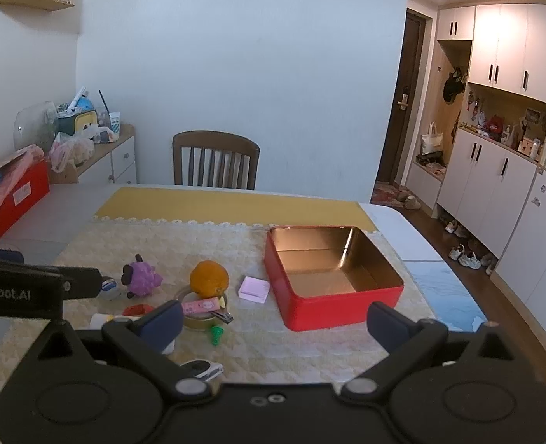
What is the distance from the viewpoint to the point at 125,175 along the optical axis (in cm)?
120.2

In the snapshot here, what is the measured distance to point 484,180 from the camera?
188.9cm

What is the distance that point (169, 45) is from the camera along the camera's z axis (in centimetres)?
109.6

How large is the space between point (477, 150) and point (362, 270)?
226.0cm

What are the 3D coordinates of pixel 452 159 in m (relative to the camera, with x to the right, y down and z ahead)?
(1.680, -0.604, 2.306)

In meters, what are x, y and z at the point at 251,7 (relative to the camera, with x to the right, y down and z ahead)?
(-0.102, -0.982, 1.053)

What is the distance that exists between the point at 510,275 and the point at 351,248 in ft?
6.289

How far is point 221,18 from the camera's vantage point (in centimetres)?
106.8

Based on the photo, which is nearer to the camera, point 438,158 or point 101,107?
point 101,107

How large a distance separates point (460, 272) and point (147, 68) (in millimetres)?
2410

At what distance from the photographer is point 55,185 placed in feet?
2.371

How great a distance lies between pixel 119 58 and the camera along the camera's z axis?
1.082m

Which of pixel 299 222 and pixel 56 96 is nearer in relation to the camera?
pixel 299 222

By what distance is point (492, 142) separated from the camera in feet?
5.856

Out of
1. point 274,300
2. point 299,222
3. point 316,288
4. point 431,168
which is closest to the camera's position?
point 274,300

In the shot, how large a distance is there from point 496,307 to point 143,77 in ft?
8.355

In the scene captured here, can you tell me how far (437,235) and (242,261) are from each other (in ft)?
7.905

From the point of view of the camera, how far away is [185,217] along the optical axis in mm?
625

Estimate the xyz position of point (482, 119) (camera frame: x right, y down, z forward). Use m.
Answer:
(1.994, -1.008, 2.109)

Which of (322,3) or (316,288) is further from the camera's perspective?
(322,3)

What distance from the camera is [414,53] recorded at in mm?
2540

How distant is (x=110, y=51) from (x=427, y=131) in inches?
121.79

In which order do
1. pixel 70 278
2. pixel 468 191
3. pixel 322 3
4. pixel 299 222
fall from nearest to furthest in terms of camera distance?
pixel 70 278
pixel 299 222
pixel 322 3
pixel 468 191
